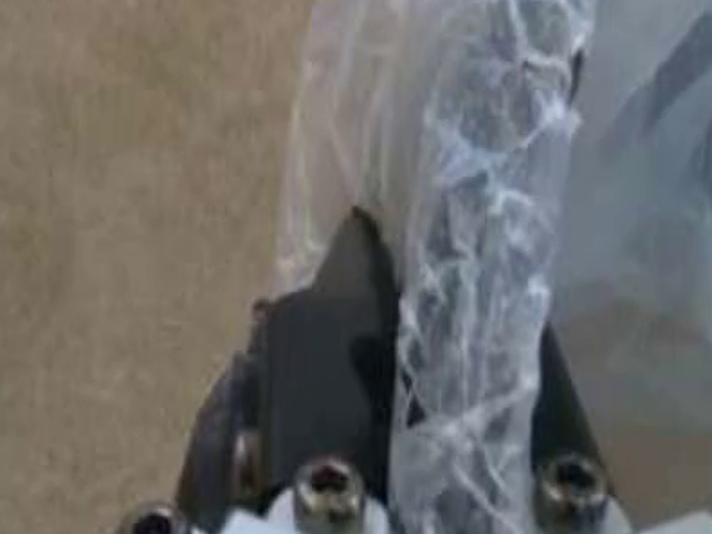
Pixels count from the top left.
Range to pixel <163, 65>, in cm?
Roughly 62.0 cm.

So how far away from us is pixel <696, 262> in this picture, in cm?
Roughly 23.5 cm.

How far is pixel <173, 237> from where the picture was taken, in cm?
Roughly 56.9 cm.

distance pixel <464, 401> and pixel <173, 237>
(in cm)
Roughly 48.6 cm.

